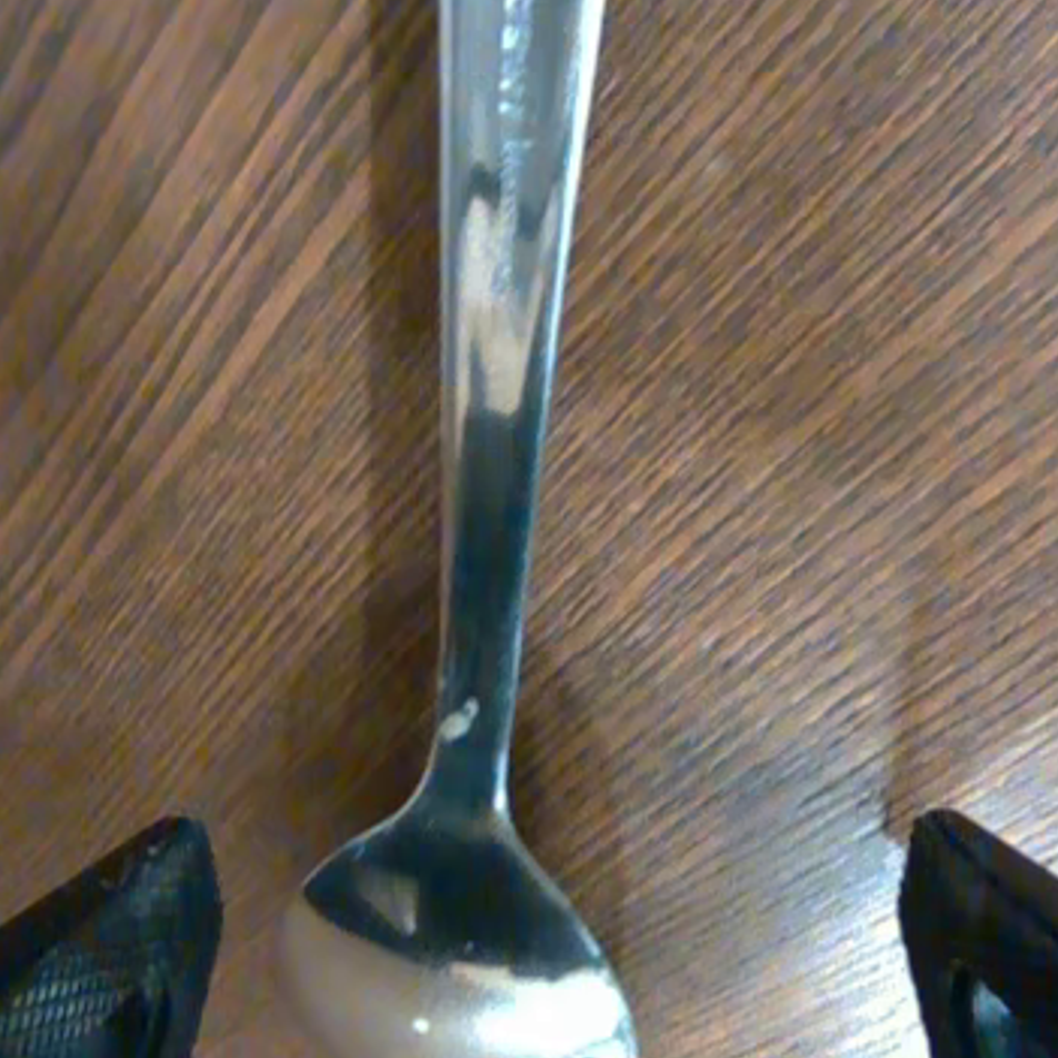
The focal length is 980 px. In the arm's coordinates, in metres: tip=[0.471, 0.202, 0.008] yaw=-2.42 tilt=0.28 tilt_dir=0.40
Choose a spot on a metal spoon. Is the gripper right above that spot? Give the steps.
Metal spoon: at (447, 966)
Where the gripper would land: (555, 867)
Error right in the image ≈ -0.009 m
Error up in the image ≈ -0.011 m
Image right, in the arm's axes = (cos(yaw), sin(yaw)) = (cos(-2.42), sin(-2.42)) = (-0.751, -0.661)
Image up, in the arm's axes = (-sin(yaw), cos(yaw)) = (0.661, -0.751)
Move = error right · image right + error up · image up = -0.009 · (-0.751, -0.661) + (-0.011) · (0.661, -0.751) = (-0.001, 0.014) m
New position = tip + move = (0.471, 0.202) + (-0.001, 0.014) = (0.470, 0.216) m
Distance to move = √((-0.001)² + 0.014²) = 0.014 m
Lined up (within 0.02 m)? 0.014 < 0.02, so yes
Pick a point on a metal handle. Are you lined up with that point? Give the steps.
Metal handle: at (519, 19)
Where the gripper would land: (555, 867)
Error right in the image ≈ -0.006 m
Error up in the image ≈ 0.075 m
Image right, in the arm's axes = (cos(yaw), sin(yaw)) = (cos(-2.42), sin(-2.42)) = (-0.751, -0.661)
Image up, in the arm's axes = (-sin(yaw), cos(yaw)) = (0.661, -0.751)
Move = error right · image right + error up · image up = -0.006 · (-0.751, -0.661) + 0.075 · (0.661, -0.751) = (0.054, -0.052) m
New position = tip + move = (0.471, 0.202) + (0.054, -0.052) = (0.525, 0.150) m
Distance to move = √(0.054² + (-0.052)²) = 0.075 m
Lined up (within 0.02 m)? 0.075 ≥ 0.02, so no
